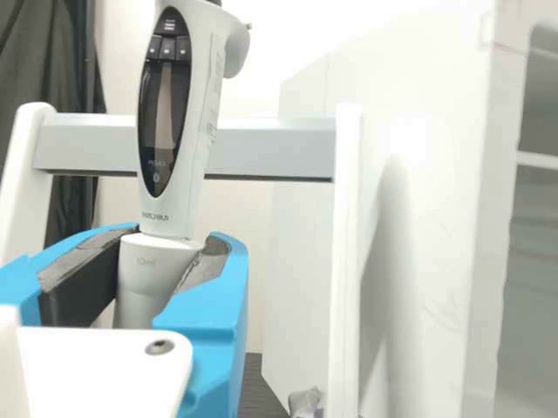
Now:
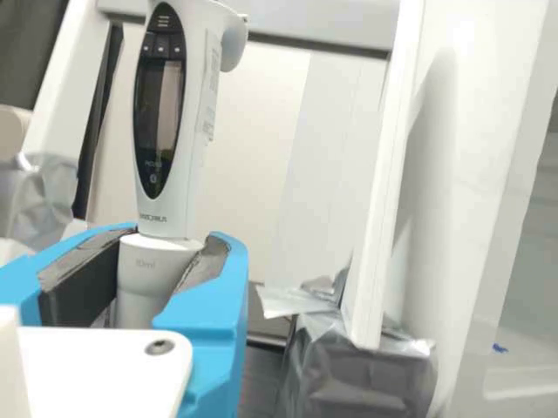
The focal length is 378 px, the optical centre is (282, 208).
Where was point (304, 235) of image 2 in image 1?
[291, 329]
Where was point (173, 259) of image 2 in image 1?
moved
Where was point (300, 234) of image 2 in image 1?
[287, 326]
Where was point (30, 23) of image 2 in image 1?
[13, 113]
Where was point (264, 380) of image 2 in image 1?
out of view
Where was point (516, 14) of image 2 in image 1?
[454, 135]
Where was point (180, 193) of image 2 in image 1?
moved
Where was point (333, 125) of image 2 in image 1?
[303, 215]
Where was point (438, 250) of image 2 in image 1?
[415, 382]
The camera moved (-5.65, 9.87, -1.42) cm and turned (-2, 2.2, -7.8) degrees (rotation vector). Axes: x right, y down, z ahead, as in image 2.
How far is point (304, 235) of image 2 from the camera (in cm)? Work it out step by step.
Match in image 1: (291, 329)
Lens distortion: small
Without the rotation = (291, 329) rotated by (2, -2.2, 7.8) degrees = (261, 314)
Disparity in y = 314 - 235 = 79 px
Pixels from centre = 314 - 208 = 106 px
Depth = (focal length · move down - pixels from centre · move ahead) / disparity = (378 · 9.87 - 106 · (-1.42)) / 79 = (3730.86 - (-150.52)) / 79 = 3881.38 / 79 = 49.1 cm
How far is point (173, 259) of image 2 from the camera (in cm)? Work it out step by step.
Match in image 1: it moved, so can't triangulate
Depth ≈ 11.8 cm
